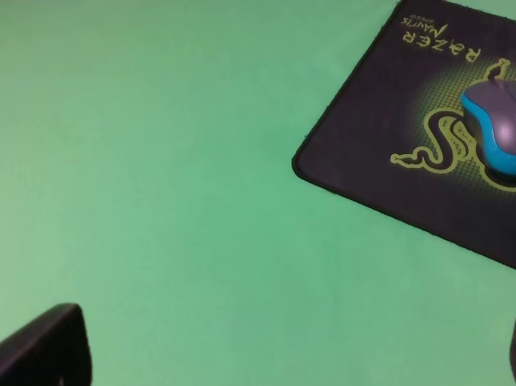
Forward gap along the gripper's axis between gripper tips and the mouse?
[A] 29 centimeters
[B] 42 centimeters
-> [A]
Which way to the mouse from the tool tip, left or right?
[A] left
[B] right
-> [B]
